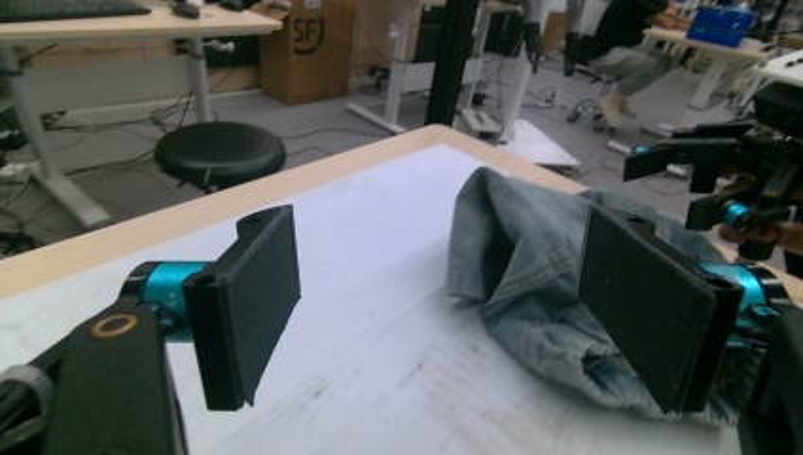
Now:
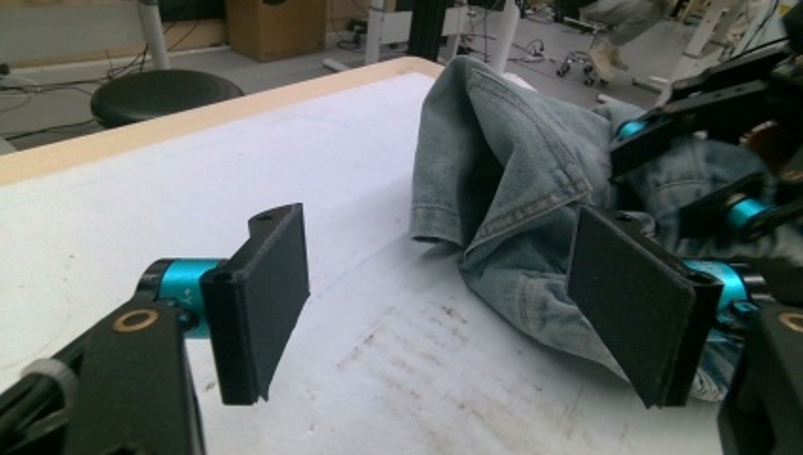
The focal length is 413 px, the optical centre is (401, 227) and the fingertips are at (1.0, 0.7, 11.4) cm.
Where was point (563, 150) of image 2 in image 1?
[555, 237]
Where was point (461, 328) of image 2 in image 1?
[482, 361]
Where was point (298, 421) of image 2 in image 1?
[372, 421]
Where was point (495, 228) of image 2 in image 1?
[507, 290]
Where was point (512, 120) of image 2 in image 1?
[519, 216]
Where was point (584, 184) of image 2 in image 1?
[569, 261]
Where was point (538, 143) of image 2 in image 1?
[537, 232]
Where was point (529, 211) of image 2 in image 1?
[531, 279]
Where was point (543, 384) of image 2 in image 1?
[540, 402]
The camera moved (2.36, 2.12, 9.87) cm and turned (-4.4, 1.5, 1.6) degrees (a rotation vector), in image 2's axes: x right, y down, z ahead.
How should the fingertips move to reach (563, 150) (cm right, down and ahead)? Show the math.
Same point in image 1: (555, 237)
Lens distortion: small
With the camera's turn undone = (555, 237) rotated by (4.4, -1.5, -1.6) degrees = (543, 201)
Shift in y = 201 − 150 = 51 px
Pixels from centre = 201 − 227 = -26 px
Depth = (focal length × move down − pixels from centre × move ahead) ÷ shift = (413 × 2.12 − (-26) × 9.87) ÷ 51 = (875.56 − (-256.62)) ÷ 51 = 1132.18 ÷ 51 = 22.2 cm
Right of the camera = (x − centre x) × depth ÷ focal length = (563 − 401) × 22.2 ÷ 413 = 8.7 cm
Down from the camera = (y − centre y) × depth ÷ focal length = (150 − 227) × 22.2 ÷ 413 = -4.1 cm
Offset = (right, down, depth) − fingertips = (8.7, -4.1, 22.2) − (1.0, 0.7, 11.4) = (7.7, -4.8, 10.8) cm
Between the fingers? no
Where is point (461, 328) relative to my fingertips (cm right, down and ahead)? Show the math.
Same point in image 1: (482, 361)
Lens distortion: small, but there's too little parallax to triangulate reliably
Estimated depth ≈ 22.5 cm
Right of the camera = (x − centre x) × depth ÷ focal length = (461 − 401) × 22.5 ÷ 413 = 3.3 cm
Down from the camera = (y − centre y) × depth ÷ focal length = (328 − 227) × 22.5 ÷ 413 = 5.5 cm
Offset = (right, down, depth) − fingertips = (3.3, 5.5, 22.5) − (1.0, 0.7, 11.4) = (2.3, 4.8, 11.1) cm
Between the fingers? no
